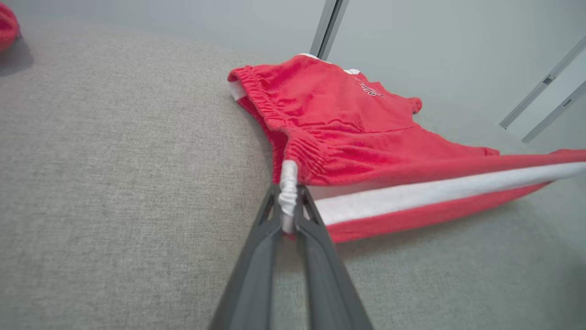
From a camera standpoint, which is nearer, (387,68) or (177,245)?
(177,245)

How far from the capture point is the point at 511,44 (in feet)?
2.494

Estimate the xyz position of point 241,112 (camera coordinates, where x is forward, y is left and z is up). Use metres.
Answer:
(0.217, 0.050, 0.061)

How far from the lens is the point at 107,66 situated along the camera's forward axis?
0.213 meters

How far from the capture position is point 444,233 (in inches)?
7.63

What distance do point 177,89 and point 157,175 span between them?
109 mm

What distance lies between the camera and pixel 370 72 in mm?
770

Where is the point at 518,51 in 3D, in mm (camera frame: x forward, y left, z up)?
(785, -842, 464)

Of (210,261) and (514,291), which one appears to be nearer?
(210,261)

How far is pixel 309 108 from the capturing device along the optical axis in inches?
9.23

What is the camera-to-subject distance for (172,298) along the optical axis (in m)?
0.111

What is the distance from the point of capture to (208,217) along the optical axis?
140 millimetres

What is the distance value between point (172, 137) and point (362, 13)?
2.313ft

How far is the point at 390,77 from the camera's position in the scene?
2.616 ft

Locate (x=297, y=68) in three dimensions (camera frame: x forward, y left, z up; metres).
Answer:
(0.272, -0.005, 0.130)

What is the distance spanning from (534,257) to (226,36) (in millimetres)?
742

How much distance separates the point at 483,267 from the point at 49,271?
0.962 ft

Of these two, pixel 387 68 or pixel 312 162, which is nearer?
pixel 312 162

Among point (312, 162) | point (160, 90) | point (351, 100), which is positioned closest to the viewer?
point (312, 162)

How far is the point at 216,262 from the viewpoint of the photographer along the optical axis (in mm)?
127

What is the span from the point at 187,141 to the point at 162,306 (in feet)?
0.369

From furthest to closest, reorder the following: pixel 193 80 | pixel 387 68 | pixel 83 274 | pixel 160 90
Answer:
pixel 387 68, pixel 193 80, pixel 160 90, pixel 83 274

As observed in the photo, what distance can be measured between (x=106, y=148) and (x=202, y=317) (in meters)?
0.127
